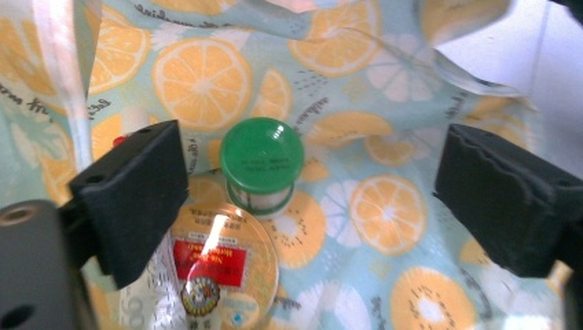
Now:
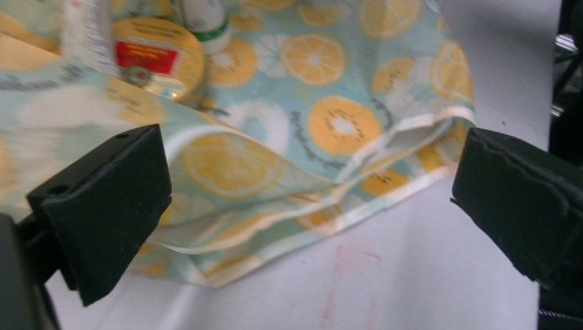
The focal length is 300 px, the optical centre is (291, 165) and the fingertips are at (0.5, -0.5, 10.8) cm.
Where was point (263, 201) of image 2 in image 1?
out of view
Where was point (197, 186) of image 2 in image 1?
out of view
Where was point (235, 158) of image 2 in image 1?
out of view
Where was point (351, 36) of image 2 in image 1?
[428, 183]
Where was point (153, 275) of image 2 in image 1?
out of view
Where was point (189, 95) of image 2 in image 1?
[263, 319]
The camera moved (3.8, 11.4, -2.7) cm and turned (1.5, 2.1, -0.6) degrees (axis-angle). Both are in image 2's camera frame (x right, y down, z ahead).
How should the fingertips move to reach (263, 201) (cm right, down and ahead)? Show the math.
Match in image 1: out of view, so can't triangulate
Depth by eye ≈ 15.9 cm
Right of the camera = (x - centre x) · depth / focal length = (263 - 291) · 15.9 / 300 = -1.5 cm
Down from the camera = (y - centre y) · depth / focal length = (201 - 165) · 15.9 / 300 = 1.9 cm
From the fingertips = (right, down, depth) - fingertips = (-1.5, 1.9, 15.9) - (0.5, -0.5, 10.8) = (-2.0, 2.4, 5.1) cm
Between the fingers? no
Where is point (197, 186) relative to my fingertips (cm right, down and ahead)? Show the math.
Match in image 1: out of view, so can't triangulate
Depth by eye ≈ 13.7 cm
Right of the camera = (x - centre x) · depth / focal length = (197 - 291) · 13.7 / 300 = -4.3 cm
Down from the camera = (y - centre y) · depth / focal length = (186 - 165) · 13.7 / 300 = 1.0 cm
From the fingertips = (right, down, depth) - fingertips = (-4.3, 1.0, 13.7) - (0.5, -0.5, 10.8) = (-4.8, 1.5, 2.9) cm
Between the fingers? no
